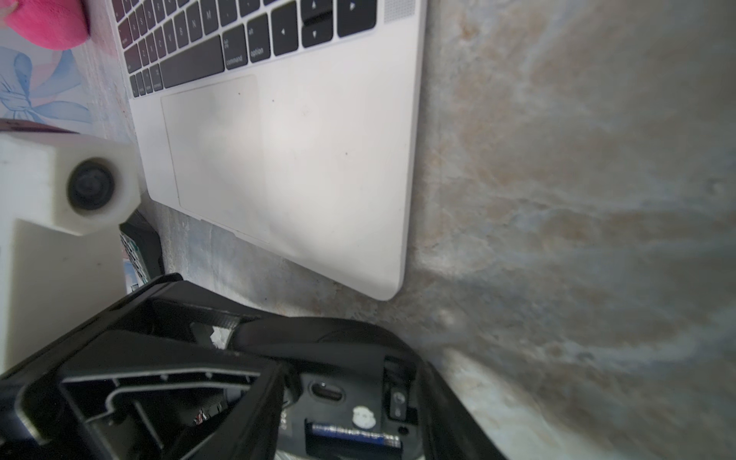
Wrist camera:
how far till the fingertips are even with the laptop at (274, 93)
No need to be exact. roughly 3 inches
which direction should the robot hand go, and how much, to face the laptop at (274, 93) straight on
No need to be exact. left: 2 inches and up: 3 inches
